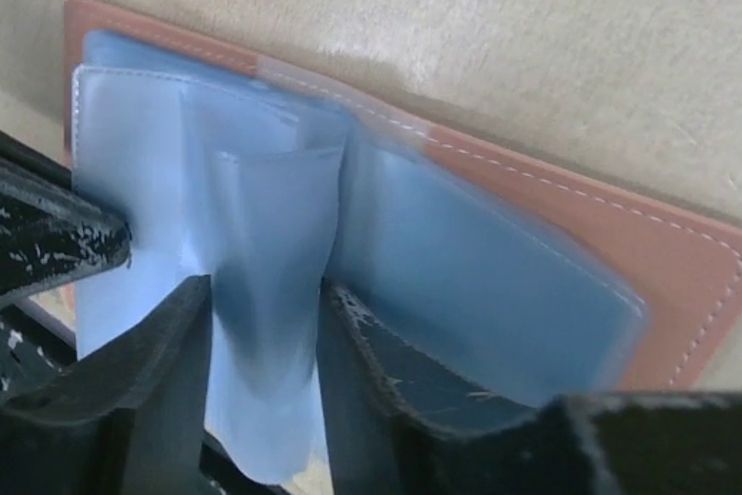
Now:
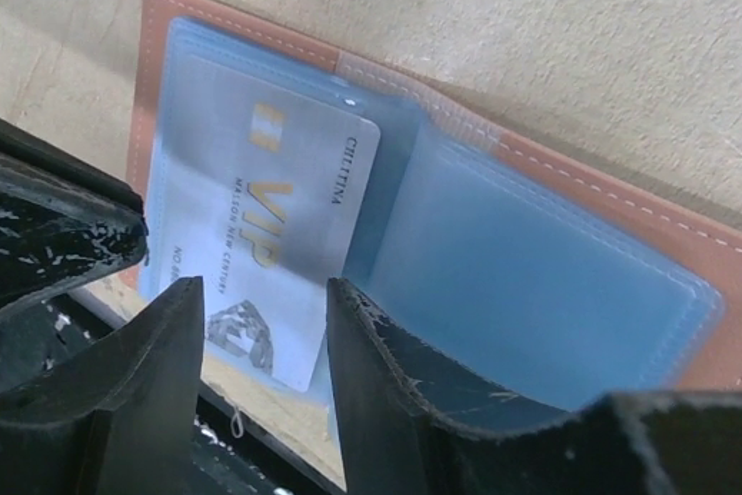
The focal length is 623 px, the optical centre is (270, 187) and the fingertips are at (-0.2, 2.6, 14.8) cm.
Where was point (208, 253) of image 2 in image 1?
[159, 261]
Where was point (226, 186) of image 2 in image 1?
[164, 196]
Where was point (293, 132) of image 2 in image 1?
[219, 139]
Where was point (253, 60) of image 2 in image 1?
[173, 68]
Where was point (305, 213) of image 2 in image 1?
[251, 219]
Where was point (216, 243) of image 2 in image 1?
[168, 251]
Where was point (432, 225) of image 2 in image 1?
[377, 229]
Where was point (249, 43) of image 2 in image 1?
[168, 52]
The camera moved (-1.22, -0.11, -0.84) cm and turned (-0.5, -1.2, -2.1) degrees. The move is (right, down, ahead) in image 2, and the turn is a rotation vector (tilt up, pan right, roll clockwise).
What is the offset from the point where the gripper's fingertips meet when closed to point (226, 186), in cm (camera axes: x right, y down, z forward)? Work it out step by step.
Match in image 1: (164, 196)
Lens distortion: small
Without the rotation = (164, 196) rotated by (0.5, 1.2, 2.1) degrees = (177, 187)
Shift in x = 177 - 226 = -49 px
Pixels from centre = 177 - 270 = -93 px
Depth = (focal length * move right - pixels from centre * move ahead) / shift = (623 * (-1.22) - (-93) * (-0.84)) / (-49) = (-760.06 - 78.12) / (-49) = -838.18 / (-49) = 17.1 cm
Right of the camera = (x - centre x) * depth / focal length = (226 - 270) * 17.1 / 623 = -1.2 cm
Down from the camera = (y - centre y) * depth / focal length = (186 - 187) * 17.1 / 623 = 0.0 cm
Offset = (right, down, depth) - fingertips = (-1.2, 0.0, 17.1) - (-0.2, 2.6, 14.8) = (-1.0, -2.6, 2.3) cm
Between the fingers? no
